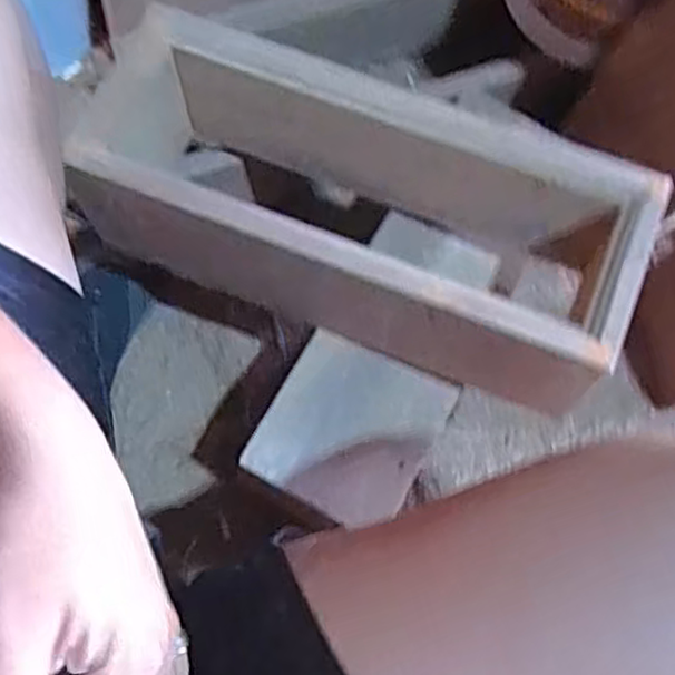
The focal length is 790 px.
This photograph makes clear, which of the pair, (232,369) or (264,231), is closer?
(264,231)

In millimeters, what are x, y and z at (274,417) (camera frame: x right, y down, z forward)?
(-50, 63, 619)

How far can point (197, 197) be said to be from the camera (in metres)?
0.543

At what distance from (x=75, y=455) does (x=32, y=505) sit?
26 millimetres

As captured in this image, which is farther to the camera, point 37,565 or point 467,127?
point 467,127

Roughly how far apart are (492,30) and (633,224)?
41.4 centimetres

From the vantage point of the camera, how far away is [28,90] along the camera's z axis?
455mm

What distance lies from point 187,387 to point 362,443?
238mm

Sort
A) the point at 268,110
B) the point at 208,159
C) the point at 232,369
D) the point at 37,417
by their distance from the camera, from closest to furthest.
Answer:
1. the point at 37,417
2. the point at 268,110
3. the point at 208,159
4. the point at 232,369

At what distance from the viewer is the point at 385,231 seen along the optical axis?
68.3 cm

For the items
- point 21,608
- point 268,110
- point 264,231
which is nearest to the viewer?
point 21,608

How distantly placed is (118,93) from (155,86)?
2.7 cm

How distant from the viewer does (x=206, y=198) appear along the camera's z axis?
0.543m

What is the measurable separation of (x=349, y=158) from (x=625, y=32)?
271mm

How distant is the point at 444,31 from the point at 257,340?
1.270 feet

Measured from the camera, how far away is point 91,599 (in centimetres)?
26.0

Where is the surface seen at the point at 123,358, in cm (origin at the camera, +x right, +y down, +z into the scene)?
(-21.4, 2.1, 78.6)

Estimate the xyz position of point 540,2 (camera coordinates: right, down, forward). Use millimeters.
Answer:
(181, -297, 710)

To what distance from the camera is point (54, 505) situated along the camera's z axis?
26.7 centimetres

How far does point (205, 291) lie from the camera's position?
783 mm

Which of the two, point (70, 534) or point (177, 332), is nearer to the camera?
point (70, 534)

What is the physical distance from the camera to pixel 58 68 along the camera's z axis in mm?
831

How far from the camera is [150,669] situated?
26.6cm
